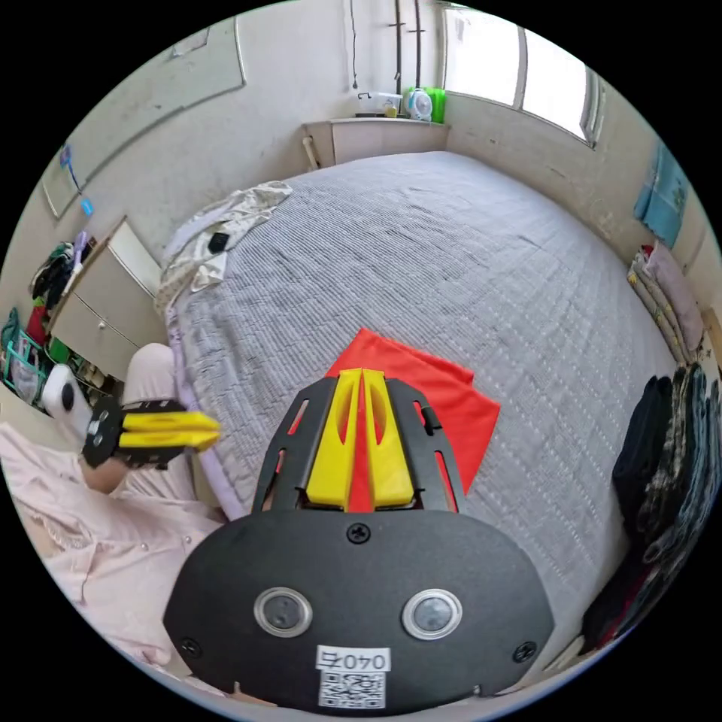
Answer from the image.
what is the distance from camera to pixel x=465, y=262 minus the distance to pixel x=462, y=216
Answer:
-0.107 m
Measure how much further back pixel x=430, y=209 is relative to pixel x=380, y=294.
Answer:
0.164 m
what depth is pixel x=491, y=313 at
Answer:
0.355 m
